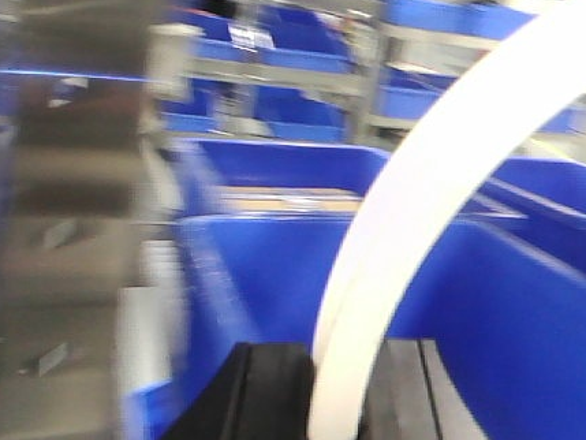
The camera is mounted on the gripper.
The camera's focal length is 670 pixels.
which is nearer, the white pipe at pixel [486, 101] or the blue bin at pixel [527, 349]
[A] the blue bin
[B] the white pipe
[B]
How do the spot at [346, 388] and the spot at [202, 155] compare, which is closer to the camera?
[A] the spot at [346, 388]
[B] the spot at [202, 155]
[A]
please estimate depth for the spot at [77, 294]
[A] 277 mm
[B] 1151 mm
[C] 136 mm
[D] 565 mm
[A]
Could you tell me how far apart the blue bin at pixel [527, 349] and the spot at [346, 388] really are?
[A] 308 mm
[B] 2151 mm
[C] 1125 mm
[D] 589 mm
[D]
